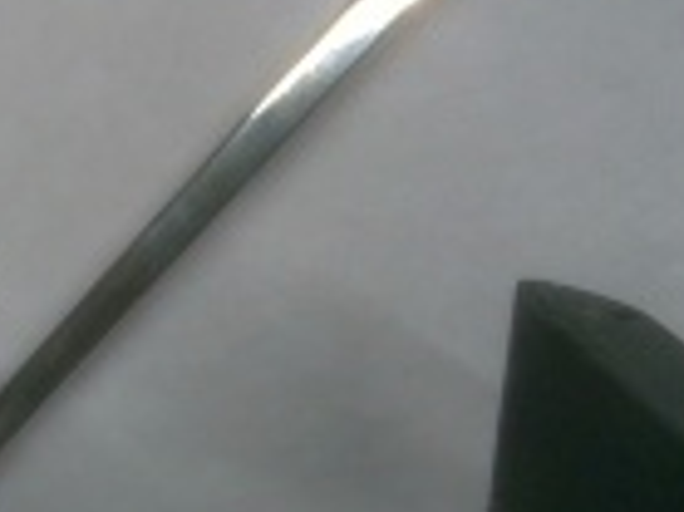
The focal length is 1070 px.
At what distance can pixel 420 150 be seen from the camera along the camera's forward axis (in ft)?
0.435

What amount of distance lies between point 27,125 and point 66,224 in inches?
0.50

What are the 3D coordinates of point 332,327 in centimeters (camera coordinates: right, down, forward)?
(-0.2, 0.9, 13.1)

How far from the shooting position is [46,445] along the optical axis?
12.5cm

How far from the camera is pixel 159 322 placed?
0.127 metres

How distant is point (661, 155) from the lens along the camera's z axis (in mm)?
137

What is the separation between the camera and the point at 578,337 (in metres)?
0.089

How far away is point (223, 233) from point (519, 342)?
43 millimetres

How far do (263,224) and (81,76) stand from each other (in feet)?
0.093

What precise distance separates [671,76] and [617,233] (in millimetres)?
20

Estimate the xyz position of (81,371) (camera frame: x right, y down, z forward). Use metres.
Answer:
(-0.031, 0.014, 0.126)

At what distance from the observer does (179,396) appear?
0.419 feet

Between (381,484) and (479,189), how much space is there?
3.7cm

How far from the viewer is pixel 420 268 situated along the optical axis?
0.435 ft

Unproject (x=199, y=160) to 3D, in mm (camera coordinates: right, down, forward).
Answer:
(-17, -12, 128)

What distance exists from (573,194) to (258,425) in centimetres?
4.7

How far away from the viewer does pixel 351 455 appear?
131 millimetres

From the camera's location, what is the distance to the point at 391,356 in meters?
0.132
